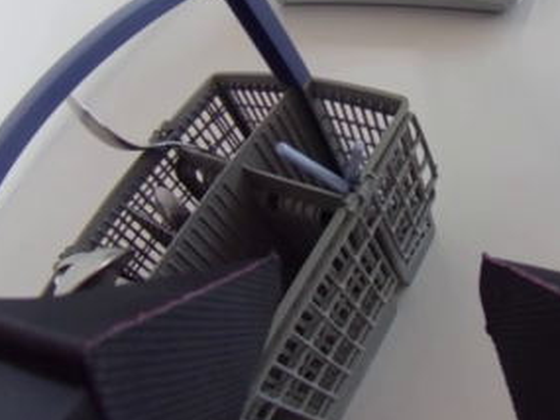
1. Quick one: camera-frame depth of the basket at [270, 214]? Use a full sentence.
Along the camera's viewing axis, the basket at [270, 214] is 248 millimetres out.
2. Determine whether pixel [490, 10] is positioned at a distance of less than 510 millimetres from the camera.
Yes
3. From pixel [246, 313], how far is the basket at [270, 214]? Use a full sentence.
Pixel [246, 313] and the basket at [270, 214] sit about 164 millimetres from each other.
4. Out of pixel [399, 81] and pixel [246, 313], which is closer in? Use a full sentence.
Looking at pixel [399, 81] and pixel [246, 313], what sits nearer the lens is pixel [246, 313].
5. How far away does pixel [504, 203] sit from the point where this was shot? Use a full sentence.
Looking through the camera, pixel [504, 203] is about 277 millimetres away.
